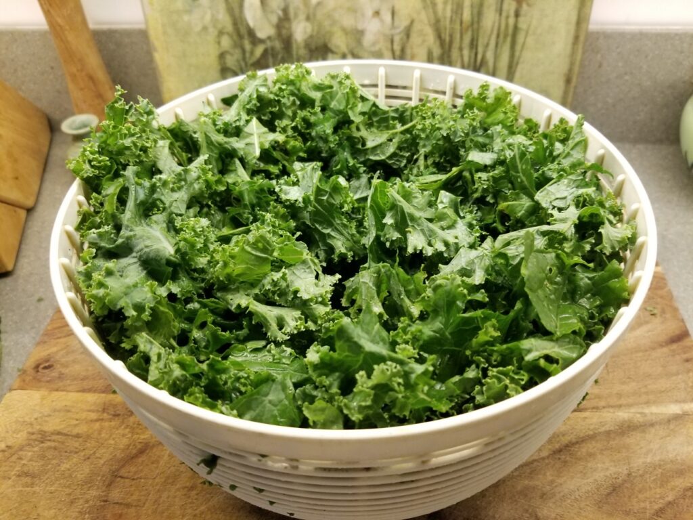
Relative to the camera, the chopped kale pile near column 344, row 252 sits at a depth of 0.399 m.
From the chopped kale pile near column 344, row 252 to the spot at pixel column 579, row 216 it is 0.101 m.
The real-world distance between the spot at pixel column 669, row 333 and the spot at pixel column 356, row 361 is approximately 0.215 m.
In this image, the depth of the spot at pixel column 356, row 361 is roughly 0.339 m.
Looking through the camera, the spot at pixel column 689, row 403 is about 0.449 m away.
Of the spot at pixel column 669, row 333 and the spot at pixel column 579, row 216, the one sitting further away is the spot at pixel column 669, row 333.
